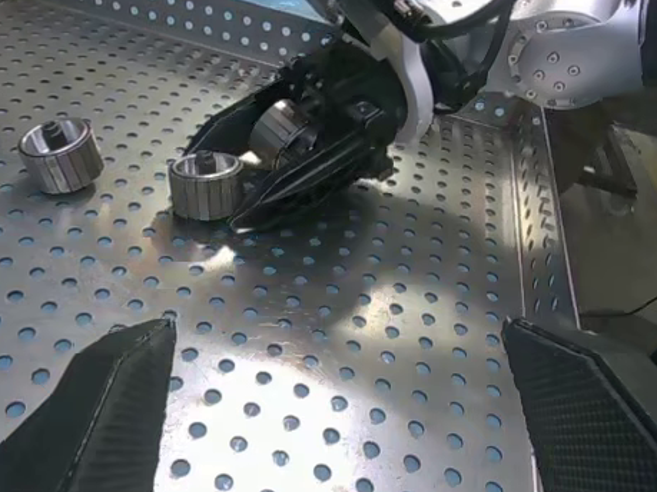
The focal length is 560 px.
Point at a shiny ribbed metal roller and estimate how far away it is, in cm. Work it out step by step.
Location: (208, 188)
Opposite edges: (171, 185), (242, 185)
Span in the image = 242 − 171 = 71 px
True span ≈ 3.3 cm
Distance from the camera = focal length × true span ÷ span in the image = 560 × 3.3 ÷ 71 = 26.0 cm
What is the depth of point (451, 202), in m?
0.311
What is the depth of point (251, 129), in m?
0.293
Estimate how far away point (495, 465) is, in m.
0.194
